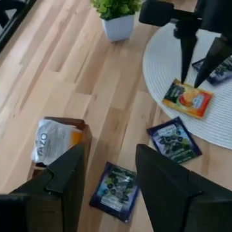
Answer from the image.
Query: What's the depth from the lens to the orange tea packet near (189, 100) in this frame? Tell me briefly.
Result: The orange tea packet near (189, 100) sits about 39.5 centimetres away.
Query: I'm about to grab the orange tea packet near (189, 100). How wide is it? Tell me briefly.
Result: About 7.6 centimetres across.
